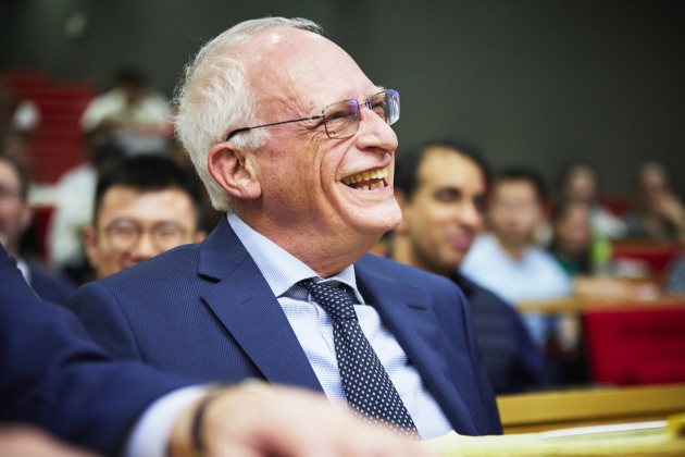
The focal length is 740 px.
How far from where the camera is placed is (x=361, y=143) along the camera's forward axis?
140cm

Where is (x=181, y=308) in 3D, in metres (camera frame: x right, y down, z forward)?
(-0.27, 0.13, 1.24)

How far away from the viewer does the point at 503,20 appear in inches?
301

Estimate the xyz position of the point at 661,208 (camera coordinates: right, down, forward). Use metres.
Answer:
(2.71, -0.17, 6.24)

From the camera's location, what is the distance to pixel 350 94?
1410mm

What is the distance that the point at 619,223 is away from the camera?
21.5ft

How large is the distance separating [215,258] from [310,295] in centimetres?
19

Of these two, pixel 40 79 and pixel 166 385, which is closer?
pixel 166 385

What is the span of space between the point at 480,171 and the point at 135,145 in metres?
2.52

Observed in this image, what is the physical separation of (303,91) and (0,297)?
77 cm

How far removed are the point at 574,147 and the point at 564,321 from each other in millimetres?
4597

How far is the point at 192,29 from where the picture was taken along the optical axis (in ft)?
26.4

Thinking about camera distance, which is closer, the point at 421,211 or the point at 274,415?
the point at 274,415

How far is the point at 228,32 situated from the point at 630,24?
7554 millimetres

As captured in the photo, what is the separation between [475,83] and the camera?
769 cm

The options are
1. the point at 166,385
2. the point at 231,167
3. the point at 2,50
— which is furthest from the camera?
the point at 2,50

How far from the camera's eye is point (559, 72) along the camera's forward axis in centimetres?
783

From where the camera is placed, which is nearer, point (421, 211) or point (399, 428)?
point (399, 428)

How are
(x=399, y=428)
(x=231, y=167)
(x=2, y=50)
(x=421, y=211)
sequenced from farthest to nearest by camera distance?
(x=2, y=50)
(x=421, y=211)
(x=231, y=167)
(x=399, y=428)

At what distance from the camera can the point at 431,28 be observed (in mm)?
7512

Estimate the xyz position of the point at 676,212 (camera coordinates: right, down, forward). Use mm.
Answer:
(2823, -133, 6207)

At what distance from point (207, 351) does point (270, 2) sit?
23.6ft

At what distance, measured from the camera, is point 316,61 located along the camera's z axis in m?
1.41
